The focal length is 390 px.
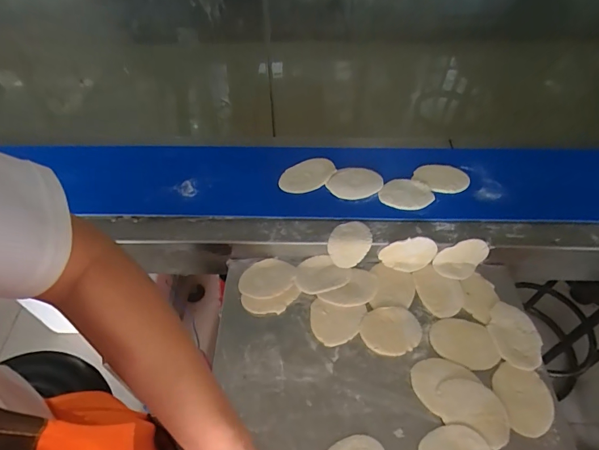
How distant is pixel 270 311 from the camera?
0.629 m

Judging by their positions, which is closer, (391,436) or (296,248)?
(391,436)

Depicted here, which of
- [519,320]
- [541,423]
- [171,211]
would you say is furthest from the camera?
[171,211]

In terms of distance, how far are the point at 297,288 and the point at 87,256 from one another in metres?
0.391

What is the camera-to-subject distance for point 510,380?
21.91 inches

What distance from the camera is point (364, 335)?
23.83 inches

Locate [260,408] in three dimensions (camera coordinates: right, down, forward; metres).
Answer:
(-0.055, 0.254, 0.541)

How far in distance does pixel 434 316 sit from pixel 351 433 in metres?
0.218

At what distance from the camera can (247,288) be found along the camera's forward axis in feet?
2.122

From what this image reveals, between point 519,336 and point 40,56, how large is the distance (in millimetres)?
1053

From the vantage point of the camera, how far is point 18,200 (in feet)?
0.800

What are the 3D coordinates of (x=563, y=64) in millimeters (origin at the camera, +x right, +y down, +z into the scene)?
(1186, -720, 1754)

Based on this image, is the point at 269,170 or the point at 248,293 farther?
the point at 269,170

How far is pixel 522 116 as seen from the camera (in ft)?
6.086

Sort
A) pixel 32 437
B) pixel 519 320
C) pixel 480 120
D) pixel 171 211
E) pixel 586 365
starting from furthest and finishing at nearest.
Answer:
pixel 480 120, pixel 586 365, pixel 171 211, pixel 519 320, pixel 32 437

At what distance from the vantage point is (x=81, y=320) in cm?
30.0

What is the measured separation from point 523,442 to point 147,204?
0.669 metres

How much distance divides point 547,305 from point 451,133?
2.976ft

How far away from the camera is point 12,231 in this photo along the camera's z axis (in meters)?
0.231

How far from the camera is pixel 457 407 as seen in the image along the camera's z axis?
532 mm

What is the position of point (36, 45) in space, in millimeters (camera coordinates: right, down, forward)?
(-543, -369, 804)

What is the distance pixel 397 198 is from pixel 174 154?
0.430 m

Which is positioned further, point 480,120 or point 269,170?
point 480,120
